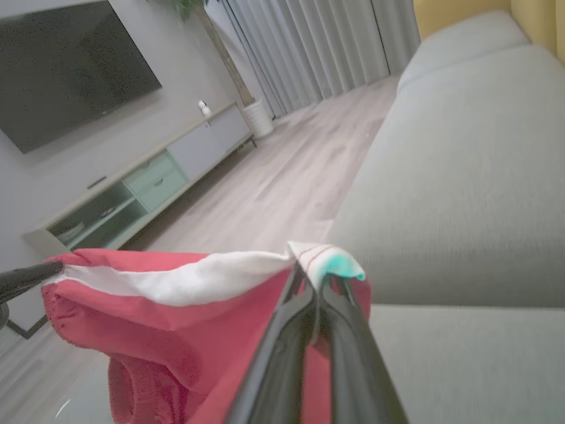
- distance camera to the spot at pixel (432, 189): 1.7 feet.
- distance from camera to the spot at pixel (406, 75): 4.9 feet.
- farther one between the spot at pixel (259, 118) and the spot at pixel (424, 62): The spot at pixel (259, 118).
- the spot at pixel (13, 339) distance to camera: 6.5 feet.
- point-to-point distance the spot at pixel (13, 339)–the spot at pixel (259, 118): 9.1 feet.
